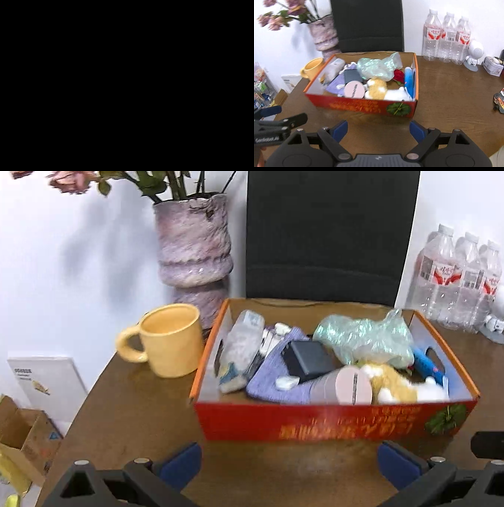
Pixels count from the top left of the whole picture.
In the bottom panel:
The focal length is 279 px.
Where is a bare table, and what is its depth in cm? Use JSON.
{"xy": [137, 423], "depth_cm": 31.7}
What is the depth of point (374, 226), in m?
0.358
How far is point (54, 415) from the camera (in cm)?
81.8
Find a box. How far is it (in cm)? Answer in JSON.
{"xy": [330, 423], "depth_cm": 28.4}
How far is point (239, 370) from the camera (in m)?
0.349
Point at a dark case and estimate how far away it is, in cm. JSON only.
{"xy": [308, 361], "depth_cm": 34.5}
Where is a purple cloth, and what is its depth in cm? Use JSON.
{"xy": [271, 370], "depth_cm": 34.6}
